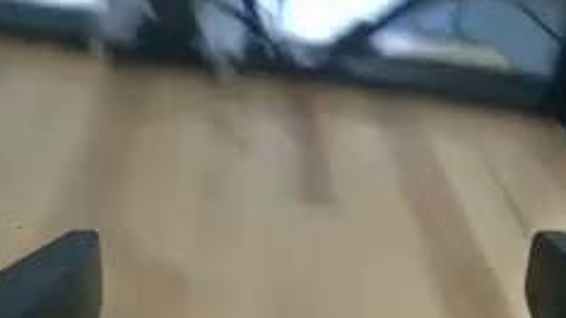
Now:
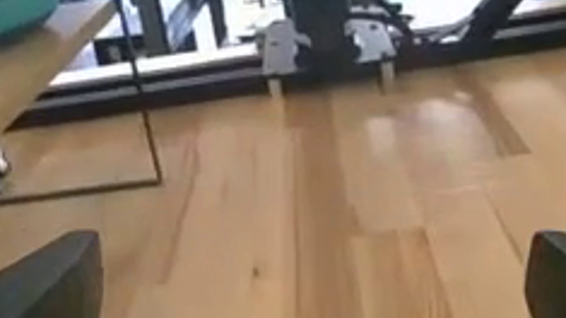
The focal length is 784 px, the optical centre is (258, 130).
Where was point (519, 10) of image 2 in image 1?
[381, 45]
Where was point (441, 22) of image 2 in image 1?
[299, 34]
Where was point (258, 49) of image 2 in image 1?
[95, 2]
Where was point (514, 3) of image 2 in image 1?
[378, 36]
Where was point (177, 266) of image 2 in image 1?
out of view
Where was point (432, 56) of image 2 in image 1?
[277, 68]
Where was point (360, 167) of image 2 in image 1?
[152, 172]
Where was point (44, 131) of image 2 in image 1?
out of view
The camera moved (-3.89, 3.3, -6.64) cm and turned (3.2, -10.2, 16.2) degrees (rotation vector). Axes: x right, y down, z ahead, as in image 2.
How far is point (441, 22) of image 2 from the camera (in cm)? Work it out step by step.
Same point in image 1: (299, 34)
Lens distortion: small
Without the rotation = (299, 34) rotated by (-3.2, 10.2, -16.2) degrees = (416, 48)
Shift in y = 48 - 22 = 26 px
Pixels from centre = 48 - 130 = -82 px
Depth = (focal length * move down - pixels from centre * move ahead) / shift = (784 * 3.3 - (-82) * (-6.64)) / 26 = (2587.2 - 544.48) / 26 = 2042.72 / 26 = 78.6 cm
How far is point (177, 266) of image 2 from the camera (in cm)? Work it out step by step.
Same point in image 1: out of view, so can't triangulate
Depth ≈ 48.6 cm
